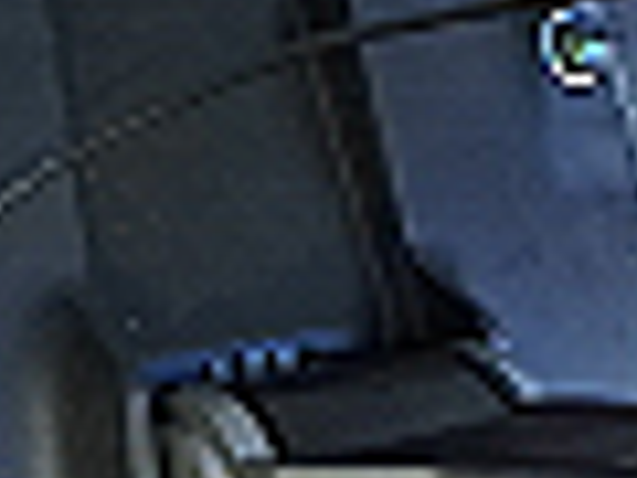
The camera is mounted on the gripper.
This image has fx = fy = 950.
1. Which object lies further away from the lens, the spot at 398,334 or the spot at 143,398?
spot at 398,334
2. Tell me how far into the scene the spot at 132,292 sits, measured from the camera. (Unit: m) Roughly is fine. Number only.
0.48
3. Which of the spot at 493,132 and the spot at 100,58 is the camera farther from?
spot at 493,132
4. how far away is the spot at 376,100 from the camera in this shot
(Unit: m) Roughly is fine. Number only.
0.57
